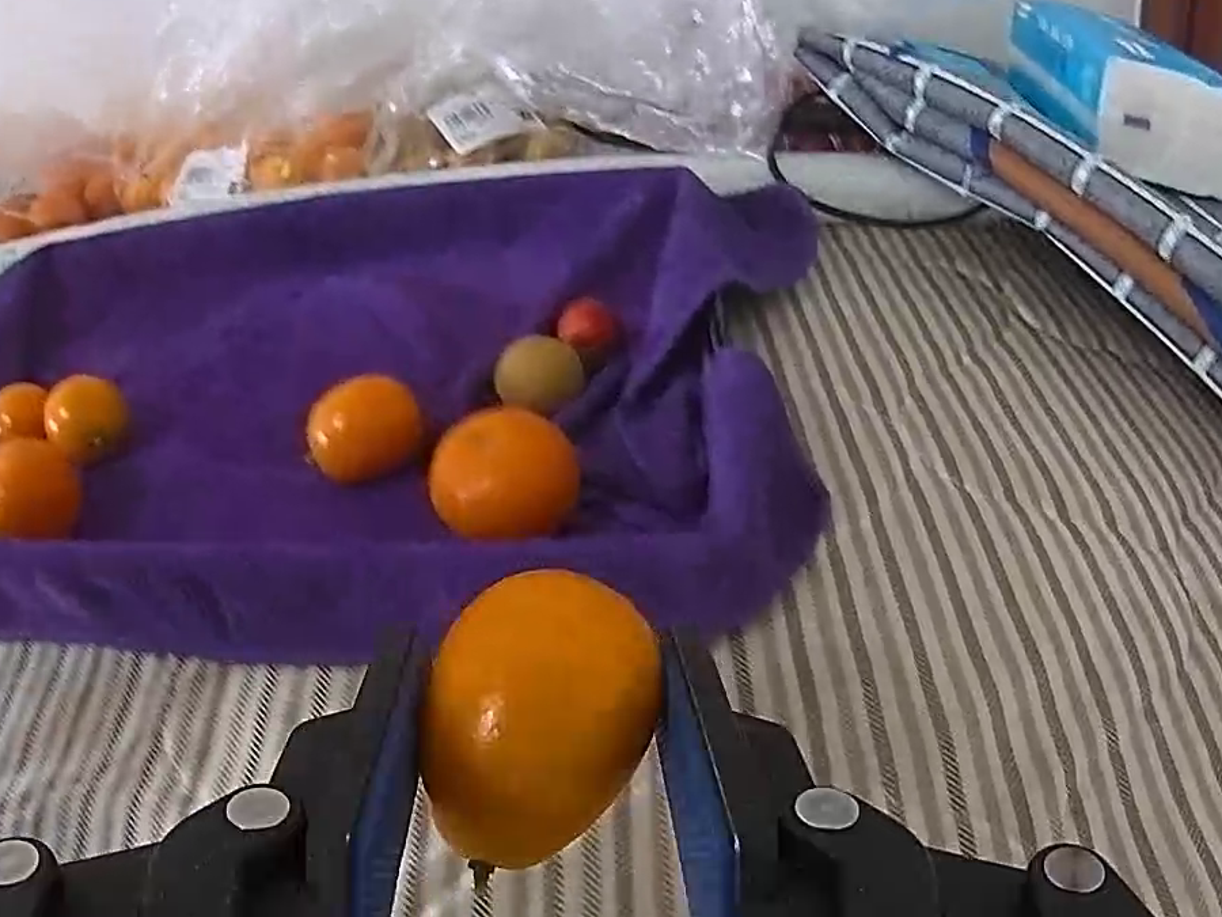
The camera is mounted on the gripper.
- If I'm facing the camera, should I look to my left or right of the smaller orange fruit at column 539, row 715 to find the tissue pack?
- left
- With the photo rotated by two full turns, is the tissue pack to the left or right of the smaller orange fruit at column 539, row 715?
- right
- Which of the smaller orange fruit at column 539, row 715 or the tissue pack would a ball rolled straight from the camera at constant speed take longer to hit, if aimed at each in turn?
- the tissue pack
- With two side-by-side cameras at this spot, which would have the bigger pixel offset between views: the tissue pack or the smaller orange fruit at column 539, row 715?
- the smaller orange fruit
